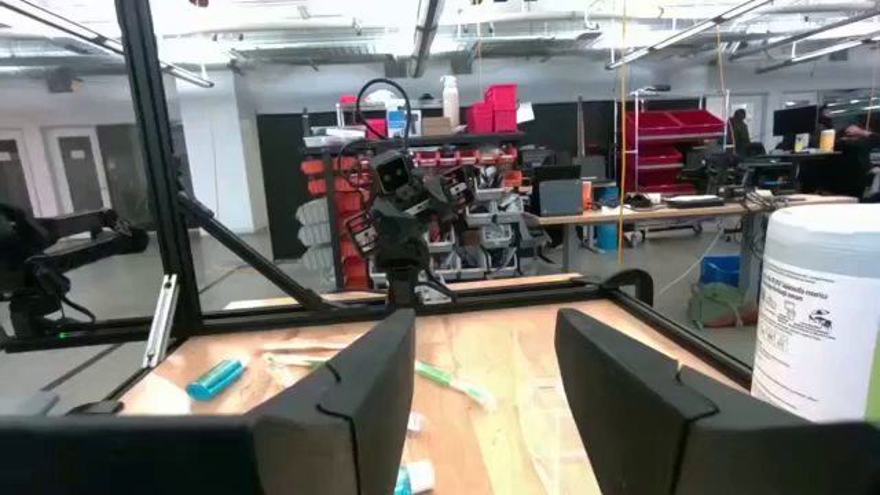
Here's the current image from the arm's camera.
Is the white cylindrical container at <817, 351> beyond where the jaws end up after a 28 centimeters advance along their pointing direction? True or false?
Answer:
false
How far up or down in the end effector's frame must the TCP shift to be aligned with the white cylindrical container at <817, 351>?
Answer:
9.8 centimeters down
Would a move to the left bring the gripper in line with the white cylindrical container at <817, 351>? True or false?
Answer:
false
